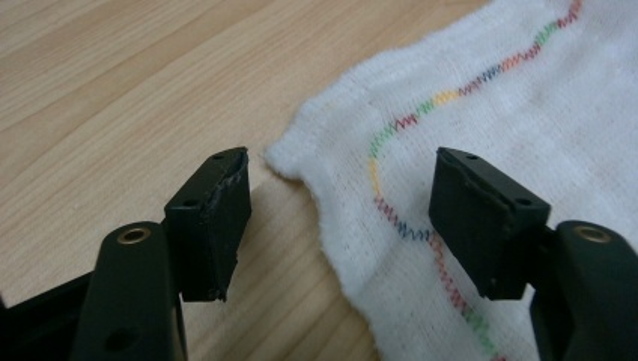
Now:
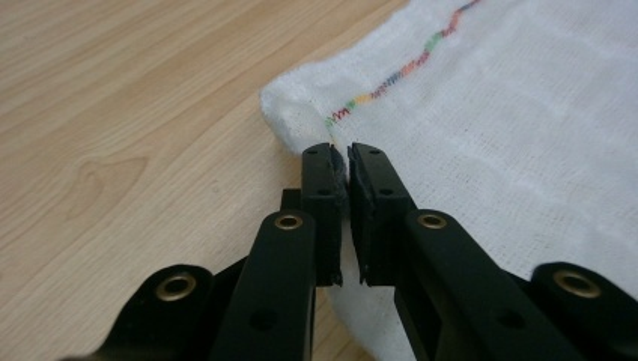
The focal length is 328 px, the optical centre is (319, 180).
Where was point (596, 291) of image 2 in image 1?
on the gripper
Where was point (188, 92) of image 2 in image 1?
[60, 80]
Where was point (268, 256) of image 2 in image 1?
on the gripper
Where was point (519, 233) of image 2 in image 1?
hidden
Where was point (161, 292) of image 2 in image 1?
on the gripper
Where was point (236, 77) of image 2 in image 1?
[125, 61]
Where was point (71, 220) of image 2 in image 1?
out of view
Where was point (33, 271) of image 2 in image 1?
out of view
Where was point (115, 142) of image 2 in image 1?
out of view
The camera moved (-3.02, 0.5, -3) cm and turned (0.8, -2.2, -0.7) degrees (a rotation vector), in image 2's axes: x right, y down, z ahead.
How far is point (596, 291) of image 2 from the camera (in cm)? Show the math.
Match in image 1: it moves with the camera, so can't triangulate
Depth ~ 5.8 cm
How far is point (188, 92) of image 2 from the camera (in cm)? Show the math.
Match in image 1: (60, 80)
Lens distortion: small
Without the rotation = (60, 80) rotated by (-0.8, 2.2, 0.7) degrees = (82, 85)
Disparity in x = 82 - 188 = -106 px
Pixels from centre = 82 - 319 = -237 px
Depth = (focal length * move right - pixels from centre * move ahead) / disparity = (328 * (-3.02) - (-237) * (-3)) / (-106) = (-990.56 - 711) / (-106) = -1701.56 / (-106) = 16.1 cm
